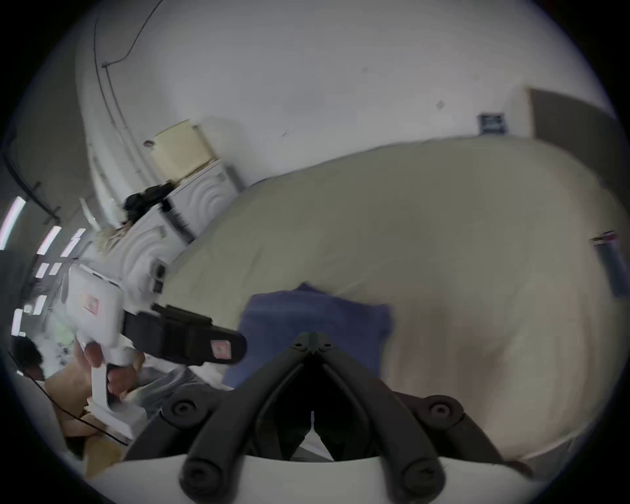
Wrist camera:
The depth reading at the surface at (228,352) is 5.6 inches.
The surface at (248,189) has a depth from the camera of 50.7 inches.
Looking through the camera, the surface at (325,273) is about 13.2 inches away.
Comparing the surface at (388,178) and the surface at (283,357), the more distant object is the surface at (388,178).
